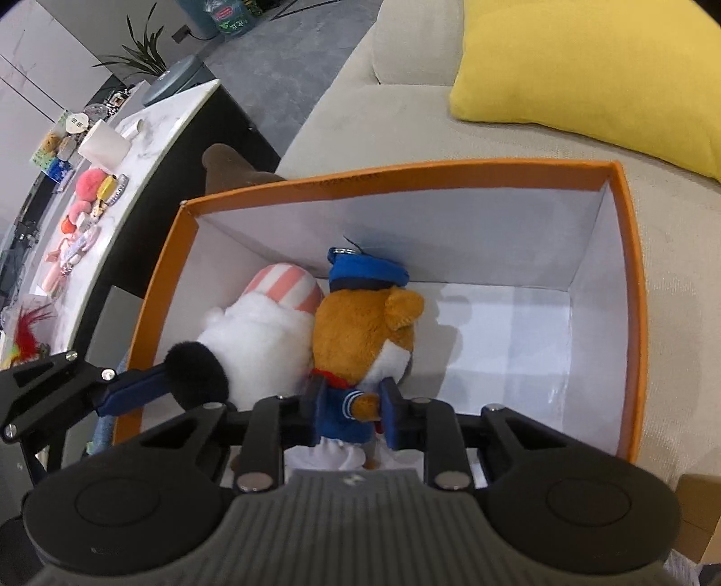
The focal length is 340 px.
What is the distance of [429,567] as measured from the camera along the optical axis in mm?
37

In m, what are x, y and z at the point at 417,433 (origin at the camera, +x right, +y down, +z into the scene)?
(0.015, 0.036, 0.092)

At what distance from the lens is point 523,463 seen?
6.0 centimetres

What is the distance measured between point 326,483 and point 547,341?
0.556ft

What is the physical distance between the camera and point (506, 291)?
7.83 inches

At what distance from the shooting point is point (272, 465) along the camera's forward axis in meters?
0.06

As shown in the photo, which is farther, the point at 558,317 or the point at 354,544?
the point at 558,317

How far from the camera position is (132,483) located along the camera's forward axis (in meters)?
0.05

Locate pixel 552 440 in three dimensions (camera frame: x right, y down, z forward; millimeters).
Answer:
(46, 33, 70)

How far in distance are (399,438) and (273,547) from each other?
0.06 metres

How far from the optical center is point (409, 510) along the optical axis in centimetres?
4.9

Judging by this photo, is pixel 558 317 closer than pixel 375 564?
No

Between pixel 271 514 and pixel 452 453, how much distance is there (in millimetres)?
41

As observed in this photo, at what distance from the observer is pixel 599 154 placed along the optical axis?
0.614 ft

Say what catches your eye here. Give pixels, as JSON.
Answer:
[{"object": "marble-topped bench", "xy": [149, 131]}, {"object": "orange box", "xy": [631, 289]}, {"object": "brown bear plush", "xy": [361, 325]}, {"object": "beige sofa", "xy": [406, 108]}]

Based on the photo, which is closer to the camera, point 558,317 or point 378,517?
point 378,517

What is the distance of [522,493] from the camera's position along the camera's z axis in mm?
51

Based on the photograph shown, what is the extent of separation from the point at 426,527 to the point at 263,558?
2.6 cm
